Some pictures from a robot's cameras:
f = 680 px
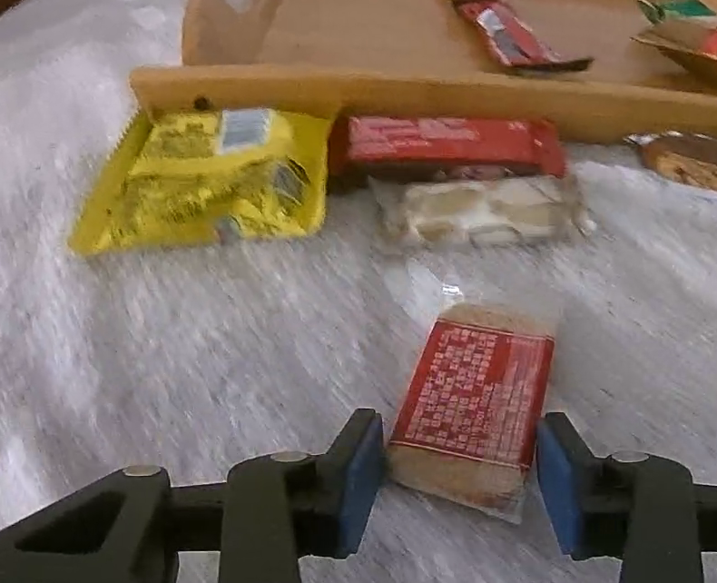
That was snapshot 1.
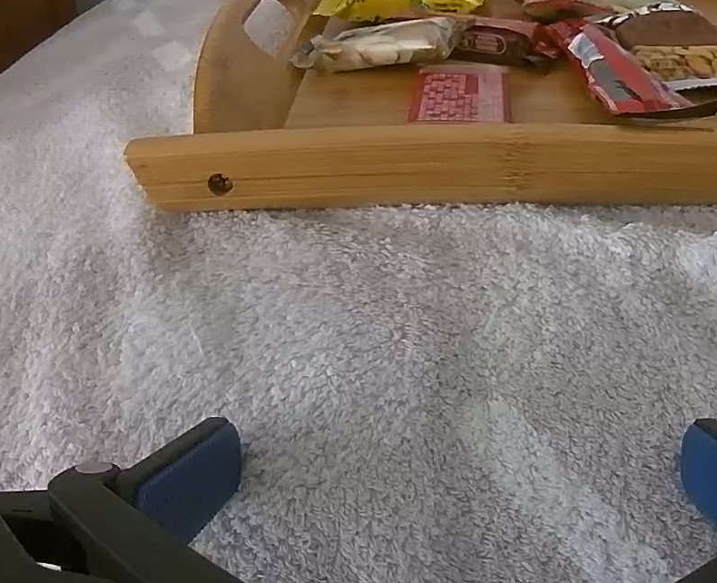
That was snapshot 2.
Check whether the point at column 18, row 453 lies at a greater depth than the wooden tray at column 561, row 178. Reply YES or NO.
NO

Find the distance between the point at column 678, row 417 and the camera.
Maybe 14.7 cm.

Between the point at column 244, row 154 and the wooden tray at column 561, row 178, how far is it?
They're about 9.5 cm apart.

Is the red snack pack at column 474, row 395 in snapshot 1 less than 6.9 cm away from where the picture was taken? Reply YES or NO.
NO

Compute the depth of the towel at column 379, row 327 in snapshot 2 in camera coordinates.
Somewhere near 17.7 cm.

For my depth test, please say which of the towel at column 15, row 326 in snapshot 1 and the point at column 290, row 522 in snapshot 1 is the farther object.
The towel at column 15, row 326 in snapshot 1 is deeper.

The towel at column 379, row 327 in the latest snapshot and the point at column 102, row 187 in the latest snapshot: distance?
~13.5 cm

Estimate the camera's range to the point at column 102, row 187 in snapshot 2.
The depth is 24.7 cm.

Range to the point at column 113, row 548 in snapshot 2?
That's 7.6 cm.

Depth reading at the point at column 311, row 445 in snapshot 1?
17.0 cm or so.

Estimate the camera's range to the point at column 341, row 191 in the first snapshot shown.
Roughly 23.8 cm from the viewpoint.

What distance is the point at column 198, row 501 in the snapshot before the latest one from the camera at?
The depth is 9.7 cm.

